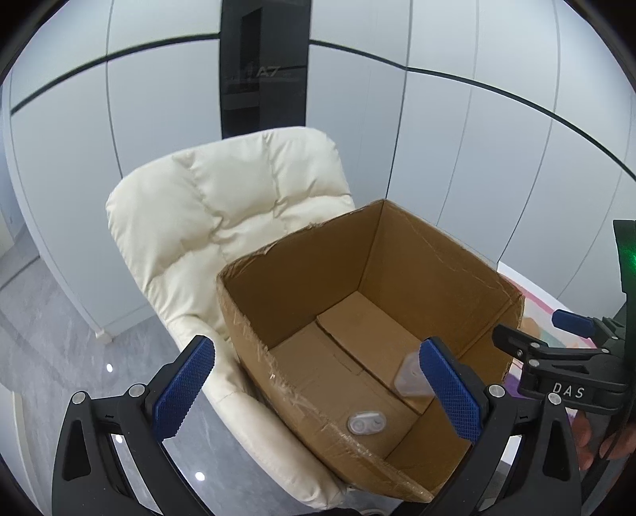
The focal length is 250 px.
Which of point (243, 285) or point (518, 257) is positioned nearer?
point (243, 285)

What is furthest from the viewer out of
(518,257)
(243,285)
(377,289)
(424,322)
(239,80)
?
(518,257)

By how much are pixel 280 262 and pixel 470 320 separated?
1.018 feet

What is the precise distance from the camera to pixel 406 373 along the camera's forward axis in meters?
0.356

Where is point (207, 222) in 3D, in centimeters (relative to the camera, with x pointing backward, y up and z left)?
(-39.8, 8.0, 19.3)

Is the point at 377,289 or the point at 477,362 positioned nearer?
the point at 477,362

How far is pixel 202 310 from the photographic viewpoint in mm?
348

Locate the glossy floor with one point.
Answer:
(109, 367)

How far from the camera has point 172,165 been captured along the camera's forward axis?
1.093 feet

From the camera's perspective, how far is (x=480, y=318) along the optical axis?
31.6 cm

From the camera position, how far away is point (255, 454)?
0.630 ft

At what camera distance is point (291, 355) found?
39.4 cm

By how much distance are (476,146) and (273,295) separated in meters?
1.335

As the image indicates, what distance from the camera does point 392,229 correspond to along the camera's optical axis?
0.391 metres

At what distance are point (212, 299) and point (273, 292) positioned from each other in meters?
0.131

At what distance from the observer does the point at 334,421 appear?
0.313m

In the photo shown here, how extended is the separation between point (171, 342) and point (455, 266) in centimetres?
100.3

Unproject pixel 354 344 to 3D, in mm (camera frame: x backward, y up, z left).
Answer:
(-416, -136, -69)
